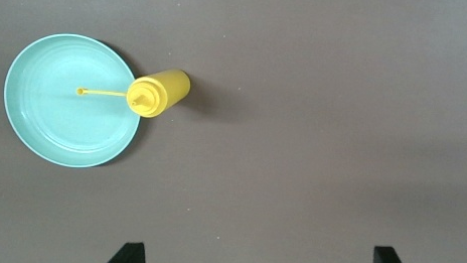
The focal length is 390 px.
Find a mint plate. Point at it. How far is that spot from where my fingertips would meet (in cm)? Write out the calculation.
Where the fingertips would meet: pixel (262, 254), depth ≈ 16.4 cm
Mint plate: pixel (69, 102), depth ≈ 58.7 cm
Forward = object depth - fingertip depth = 58.7 - 16.4 = 42.3 cm
Right of the fingertips ≈ -32.1 cm
Down from the fingertips ≈ -7.5 cm
Total distance = √(forward² + right² + down²) = √(42.3² + (-32.1)² + (-7.5)²) = 53.6 cm
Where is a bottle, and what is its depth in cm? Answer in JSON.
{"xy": [158, 93], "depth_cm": 44.1}
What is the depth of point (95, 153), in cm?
59.3
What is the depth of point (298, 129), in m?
0.606
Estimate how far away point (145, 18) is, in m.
0.574
